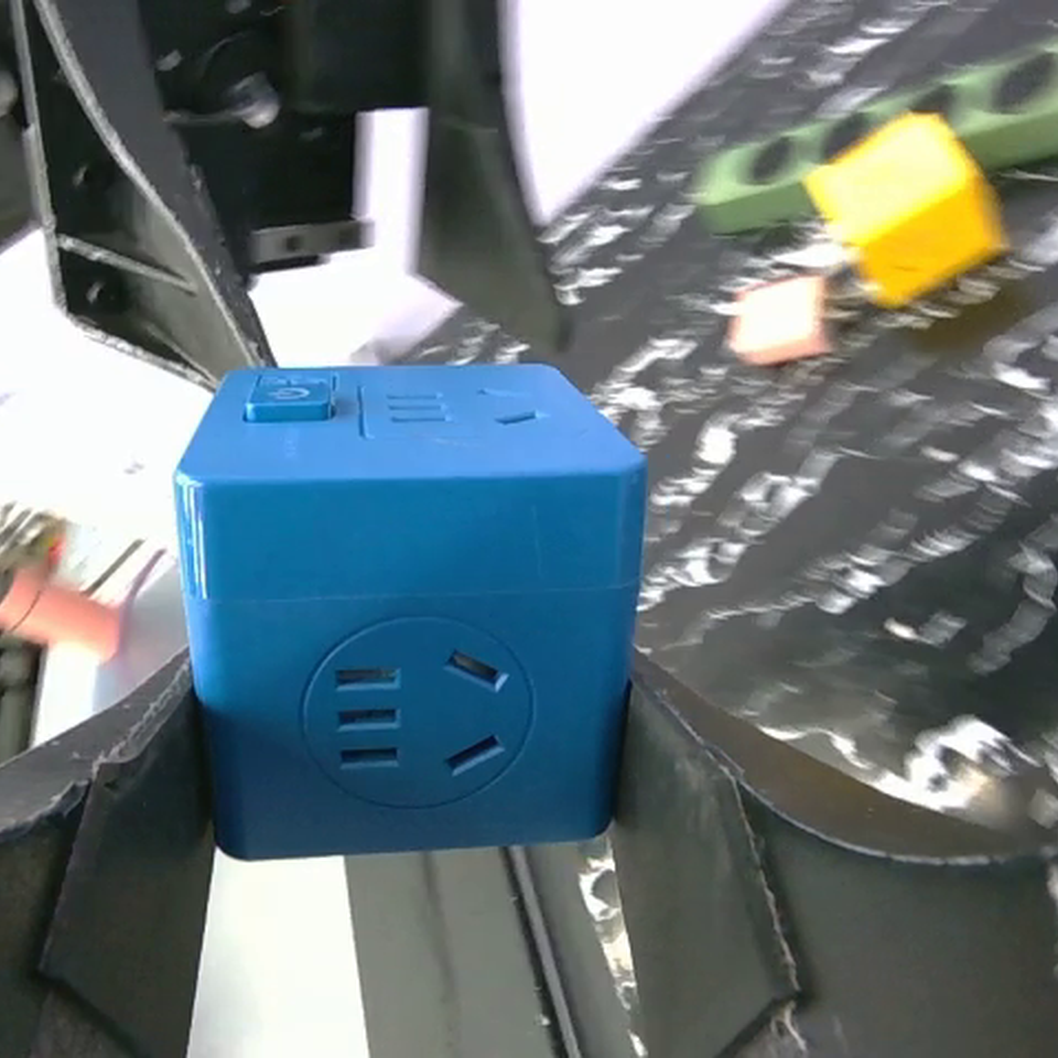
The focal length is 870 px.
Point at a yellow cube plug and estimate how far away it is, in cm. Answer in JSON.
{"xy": [907, 199], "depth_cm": 41.6}
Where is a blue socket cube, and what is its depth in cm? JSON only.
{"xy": [411, 541], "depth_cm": 10.3}
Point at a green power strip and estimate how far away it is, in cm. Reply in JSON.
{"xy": [1048, 100], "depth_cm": 42.0}
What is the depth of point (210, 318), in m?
0.20
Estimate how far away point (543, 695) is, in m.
0.11
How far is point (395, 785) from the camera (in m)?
0.12
